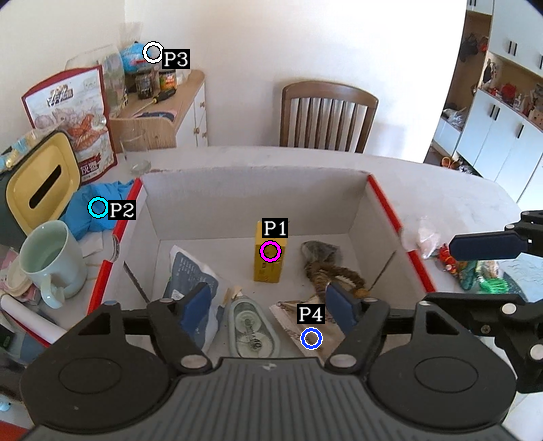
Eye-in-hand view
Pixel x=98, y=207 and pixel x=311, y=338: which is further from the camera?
Comparing how far pixel x=98, y=207 and pixel x=311, y=338 are from the camera, the farther is pixel x=98, y=207.
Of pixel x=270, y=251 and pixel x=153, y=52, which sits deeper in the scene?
In this photo, of pixel x=270, y=251 and pixel x=153, y=52, the more distant one is pixel x=153, y=52.
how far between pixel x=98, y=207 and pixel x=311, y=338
The actual distance between pixel x=98, y=207 and pixel x=311, y=338 is close to 34.0cm.
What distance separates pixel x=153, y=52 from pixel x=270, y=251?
The estimated distance from pixel x=270, y=251 to pixel x=153, y=52 is 104.4cm.
